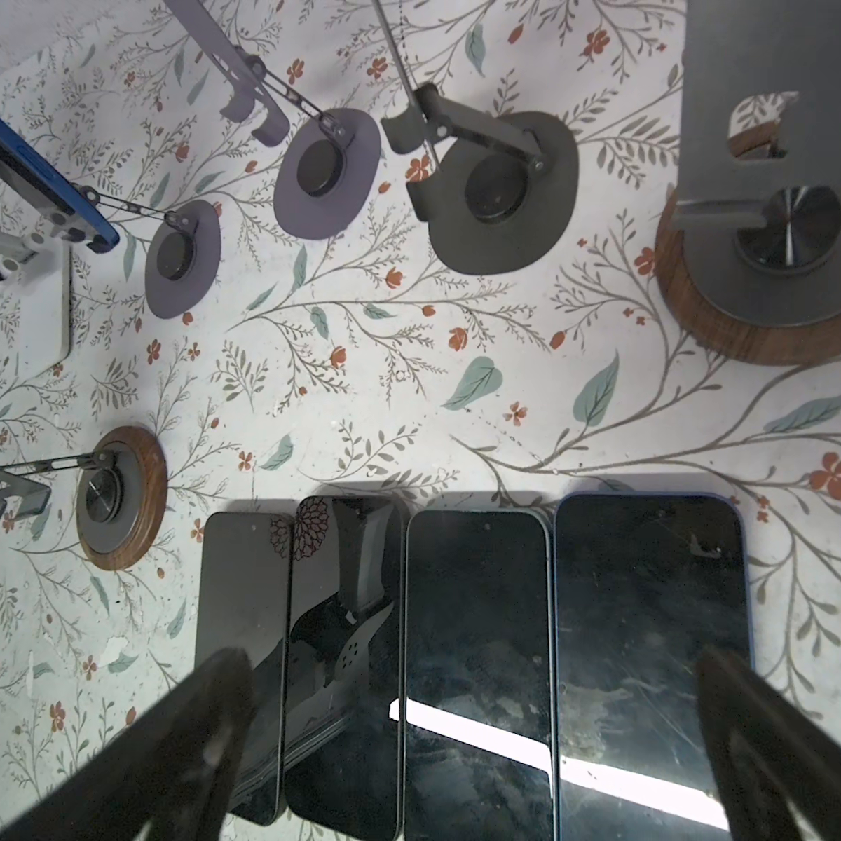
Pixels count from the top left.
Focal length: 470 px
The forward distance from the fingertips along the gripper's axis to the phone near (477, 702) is 3 in.
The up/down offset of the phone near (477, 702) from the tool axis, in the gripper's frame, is 4 in down.
